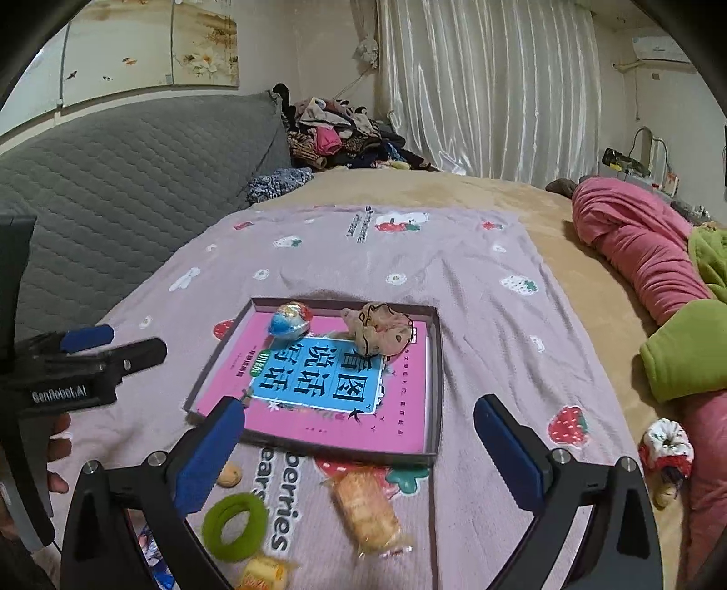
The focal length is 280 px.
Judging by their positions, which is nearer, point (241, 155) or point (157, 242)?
point (157, 242)

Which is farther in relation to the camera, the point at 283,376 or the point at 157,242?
the point at 157,242

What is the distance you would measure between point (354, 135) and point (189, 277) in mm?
1540

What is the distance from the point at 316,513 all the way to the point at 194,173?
43.15 inches

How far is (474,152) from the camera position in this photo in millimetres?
1959

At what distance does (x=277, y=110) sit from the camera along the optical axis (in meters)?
1.30

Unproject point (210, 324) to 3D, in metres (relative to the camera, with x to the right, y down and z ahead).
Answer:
(-0.268, 0.012, 0.445)

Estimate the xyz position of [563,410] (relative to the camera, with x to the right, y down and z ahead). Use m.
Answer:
(0.252, 0.115, 0.266)

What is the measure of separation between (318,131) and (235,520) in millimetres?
1889

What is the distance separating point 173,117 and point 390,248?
3.161 feet

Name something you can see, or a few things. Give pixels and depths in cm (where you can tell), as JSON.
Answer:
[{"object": "blanket", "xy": [477, 295], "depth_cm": 45.0}, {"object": "patterned scrunchie", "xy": [665, 443]}, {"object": "pink book", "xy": [331, 386], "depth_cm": 34.1}, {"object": "foil egg", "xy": [291, 320], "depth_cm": 38.1}, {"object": "beige cloth toy", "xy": [379, 333], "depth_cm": 34.6}]

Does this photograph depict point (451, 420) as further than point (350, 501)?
Yes

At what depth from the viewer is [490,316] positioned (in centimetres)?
41.0

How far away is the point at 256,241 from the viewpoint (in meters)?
0.67

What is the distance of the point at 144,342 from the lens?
0.457 ft

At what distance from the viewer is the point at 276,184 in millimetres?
1100

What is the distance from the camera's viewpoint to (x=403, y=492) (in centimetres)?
23.3

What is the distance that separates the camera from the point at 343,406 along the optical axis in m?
0.32
